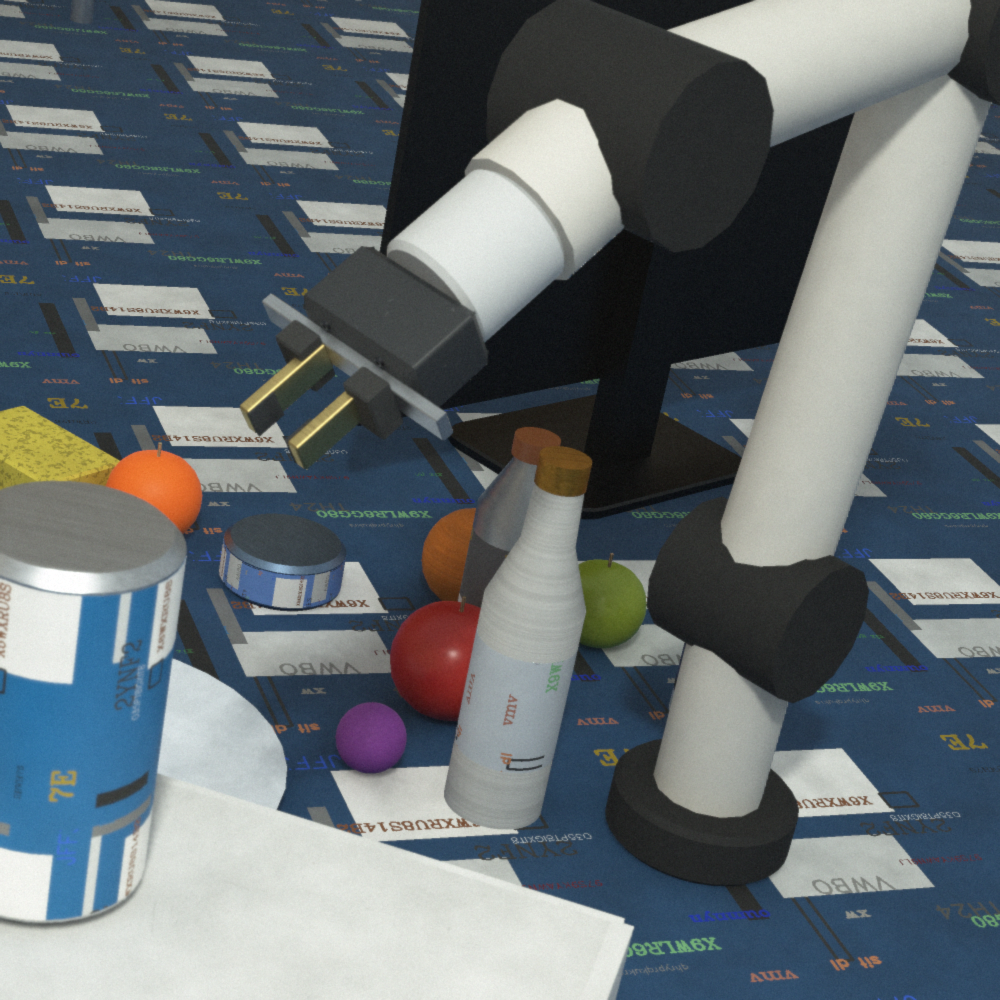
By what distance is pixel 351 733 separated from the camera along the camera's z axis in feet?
4.25

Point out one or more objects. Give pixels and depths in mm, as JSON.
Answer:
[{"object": "can", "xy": [282, 562], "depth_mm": 1466}, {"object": "bottle", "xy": [523, 657], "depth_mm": 1238}]

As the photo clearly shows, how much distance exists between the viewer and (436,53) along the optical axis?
147.8 cm

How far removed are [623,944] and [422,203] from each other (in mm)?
904

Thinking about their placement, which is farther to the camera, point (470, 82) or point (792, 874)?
point (470, 82)

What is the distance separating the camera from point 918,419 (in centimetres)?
202.5

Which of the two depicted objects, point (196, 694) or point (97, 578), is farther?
point (196, 694)

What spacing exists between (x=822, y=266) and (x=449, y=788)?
38.3 centimetres

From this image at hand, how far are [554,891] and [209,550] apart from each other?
0.42 meters

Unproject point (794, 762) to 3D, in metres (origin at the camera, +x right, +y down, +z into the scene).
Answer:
(0.192, 0.171, 1.421)

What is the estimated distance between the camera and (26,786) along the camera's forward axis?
63.3 centimetres

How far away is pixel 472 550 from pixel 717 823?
254mm

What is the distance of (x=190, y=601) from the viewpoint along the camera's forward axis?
1.47 metres

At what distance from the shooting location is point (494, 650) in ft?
4.08

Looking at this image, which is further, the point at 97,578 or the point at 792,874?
the point at 792,874

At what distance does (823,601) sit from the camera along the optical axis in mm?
1211

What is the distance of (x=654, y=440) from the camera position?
6.033ft

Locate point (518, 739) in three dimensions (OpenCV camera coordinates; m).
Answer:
(0.011, 0.139, 1.262)
